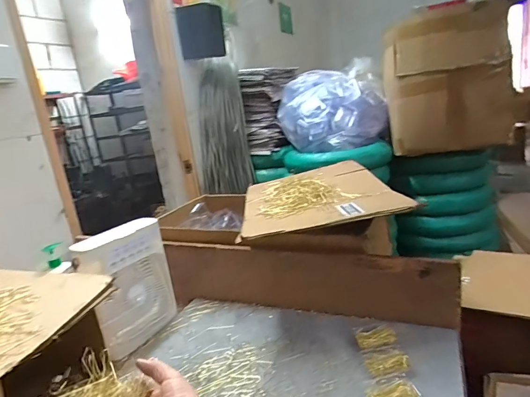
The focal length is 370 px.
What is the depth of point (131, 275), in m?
0.783
